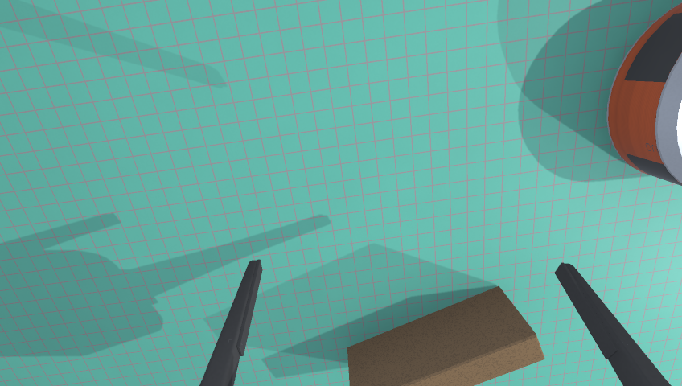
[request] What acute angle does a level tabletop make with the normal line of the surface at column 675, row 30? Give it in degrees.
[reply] 0
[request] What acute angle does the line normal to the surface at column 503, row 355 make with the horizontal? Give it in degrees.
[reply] 90
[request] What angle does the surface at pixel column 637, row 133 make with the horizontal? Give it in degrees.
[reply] 90
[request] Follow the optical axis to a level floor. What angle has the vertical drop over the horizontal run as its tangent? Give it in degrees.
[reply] 70
